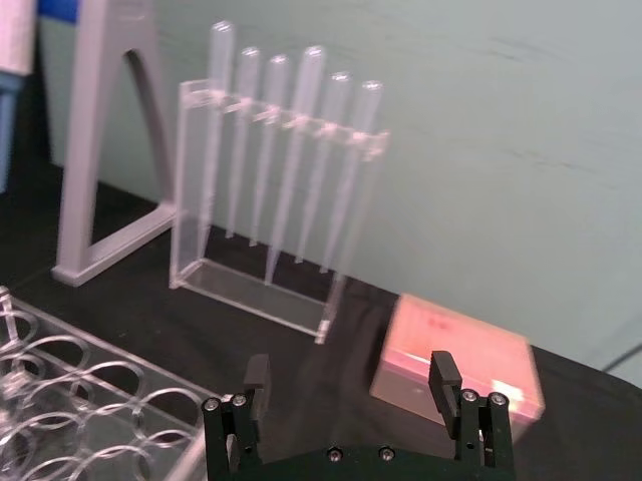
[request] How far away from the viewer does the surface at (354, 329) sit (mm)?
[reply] roughly 380 millimetres
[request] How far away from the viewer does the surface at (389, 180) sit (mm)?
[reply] roughly 698 millimetres
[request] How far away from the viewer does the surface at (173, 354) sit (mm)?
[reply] roughly 313 millimetres
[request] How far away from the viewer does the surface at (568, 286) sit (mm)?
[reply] roughly 679 millimetres
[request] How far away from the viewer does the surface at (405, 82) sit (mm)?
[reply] roughly 615 millimetres
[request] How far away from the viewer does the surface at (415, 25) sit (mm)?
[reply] roughly 576 millimetres
